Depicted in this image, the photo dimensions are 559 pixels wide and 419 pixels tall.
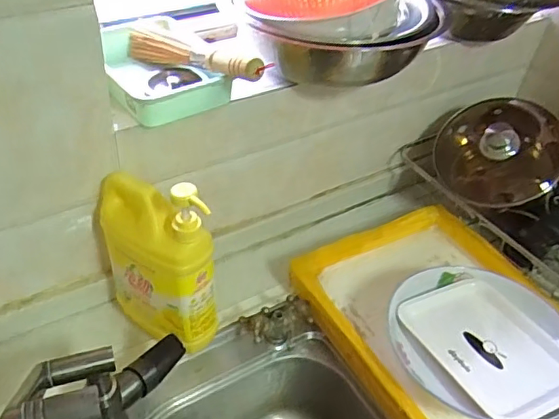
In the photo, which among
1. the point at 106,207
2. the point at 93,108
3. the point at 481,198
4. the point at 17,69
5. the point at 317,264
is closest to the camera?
the point at 17,69

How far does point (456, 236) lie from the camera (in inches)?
33.67

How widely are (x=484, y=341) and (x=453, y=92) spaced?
17.24 inches

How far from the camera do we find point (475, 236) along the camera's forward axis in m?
0.839

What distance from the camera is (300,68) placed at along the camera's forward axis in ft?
2.317

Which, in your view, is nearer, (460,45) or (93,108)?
(93,108)

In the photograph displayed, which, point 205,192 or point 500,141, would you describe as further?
point 500,141

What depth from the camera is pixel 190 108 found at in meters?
0.629

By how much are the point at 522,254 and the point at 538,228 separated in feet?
0.164

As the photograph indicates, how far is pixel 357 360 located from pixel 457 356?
11.7cm

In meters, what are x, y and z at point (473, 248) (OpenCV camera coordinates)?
(0.294, 0.059, 0.833)

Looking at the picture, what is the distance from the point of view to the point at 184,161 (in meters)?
0.681

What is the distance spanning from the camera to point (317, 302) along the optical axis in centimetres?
71.9

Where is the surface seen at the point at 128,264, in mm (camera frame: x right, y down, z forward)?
(-180, 66, 631)

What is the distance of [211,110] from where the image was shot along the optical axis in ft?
2.164

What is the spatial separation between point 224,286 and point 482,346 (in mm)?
365

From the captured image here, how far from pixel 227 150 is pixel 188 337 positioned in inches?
9.78

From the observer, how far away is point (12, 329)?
26.89 inches

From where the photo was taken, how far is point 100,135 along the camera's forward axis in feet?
1.953

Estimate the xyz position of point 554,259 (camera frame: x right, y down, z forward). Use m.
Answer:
(0.394, 0.071, 0.792)

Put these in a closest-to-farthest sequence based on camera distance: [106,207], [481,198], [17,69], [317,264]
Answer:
[17,69], [106,207], [317,264], [481,198]

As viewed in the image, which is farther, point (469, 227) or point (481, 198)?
point (481, 198)

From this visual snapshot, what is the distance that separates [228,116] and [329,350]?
1.101ft
